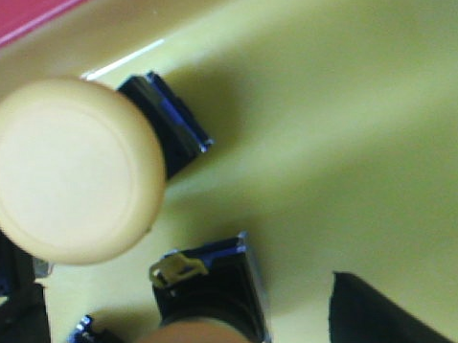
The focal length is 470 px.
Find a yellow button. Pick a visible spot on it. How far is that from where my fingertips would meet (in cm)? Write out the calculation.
Where the fingertips would meet: pixel (197, 315), depth ≈ 11.7 cm
Yellow button: pixel (72, 172), depth ≈ 9.2 cm
Forward = object depth - fingertip depth = 9.2 - 11.7 = -2.5 cm
Right of the fingertips ≈ -2.5 cm
Down from the fingertips ≈ -3.5 cm
Total distance = √(forward² + right² + down²) = √((-2.5)² + (-2.5)² + (-3.5)²) = 5.0 cm
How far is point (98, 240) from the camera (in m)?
0.09
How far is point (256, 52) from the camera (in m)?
0.16
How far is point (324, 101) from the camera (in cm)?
15.8
